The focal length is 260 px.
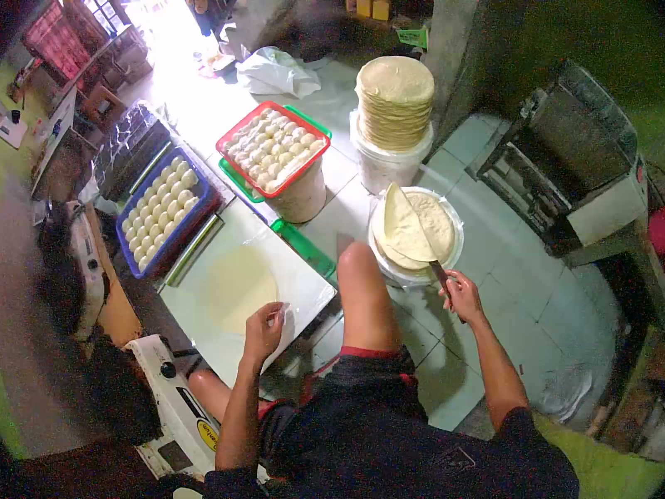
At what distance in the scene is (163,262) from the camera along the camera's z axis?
0.589m

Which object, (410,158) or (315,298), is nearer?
(315,298)

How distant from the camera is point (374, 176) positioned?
100.1 centimetres

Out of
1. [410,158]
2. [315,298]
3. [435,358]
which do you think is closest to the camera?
[315,298]

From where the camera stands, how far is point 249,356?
42.1cm

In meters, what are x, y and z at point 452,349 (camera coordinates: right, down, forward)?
(0.511, 0.434, 0.954)

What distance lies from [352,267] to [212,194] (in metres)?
0.420

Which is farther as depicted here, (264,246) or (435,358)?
(435,358)

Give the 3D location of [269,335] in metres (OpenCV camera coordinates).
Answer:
(-0.122, 0.164, 0.460)

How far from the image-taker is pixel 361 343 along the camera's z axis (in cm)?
52.8

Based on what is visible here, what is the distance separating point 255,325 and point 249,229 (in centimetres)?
28.3

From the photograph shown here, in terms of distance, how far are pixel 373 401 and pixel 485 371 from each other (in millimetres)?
247

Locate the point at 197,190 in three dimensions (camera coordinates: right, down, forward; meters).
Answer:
(-0.373, -0.162, 0.622)

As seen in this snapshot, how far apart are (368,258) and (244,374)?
361 mm

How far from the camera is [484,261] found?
3.187 feet

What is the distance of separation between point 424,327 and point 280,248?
70.5 centimetres

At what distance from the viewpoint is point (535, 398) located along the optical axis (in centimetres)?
74.7

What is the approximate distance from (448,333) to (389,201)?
2.243 ft

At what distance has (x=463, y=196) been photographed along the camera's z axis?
1.075 meters

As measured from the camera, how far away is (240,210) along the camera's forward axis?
26.14 inches

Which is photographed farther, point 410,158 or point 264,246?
point 410,158

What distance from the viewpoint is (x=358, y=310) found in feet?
1.778

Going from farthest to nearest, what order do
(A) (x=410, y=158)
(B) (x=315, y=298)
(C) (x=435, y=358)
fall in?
(C) (x=435, y=358) > (A) (x=410, y=158) > (B) (x=315, y=298)
